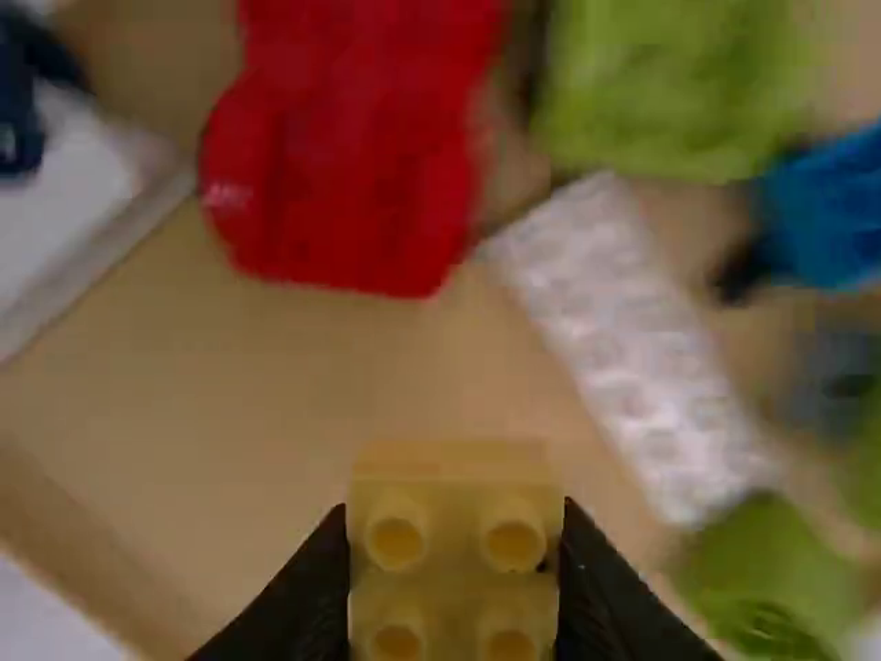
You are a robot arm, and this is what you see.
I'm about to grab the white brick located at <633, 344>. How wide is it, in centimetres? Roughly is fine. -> approximately 4 centimetres
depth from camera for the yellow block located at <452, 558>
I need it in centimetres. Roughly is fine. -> approximately 8 centimetres
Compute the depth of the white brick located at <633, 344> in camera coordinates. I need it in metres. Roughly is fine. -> approximately 0.15 metres
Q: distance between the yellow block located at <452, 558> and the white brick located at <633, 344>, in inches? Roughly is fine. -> approximately 4 inches
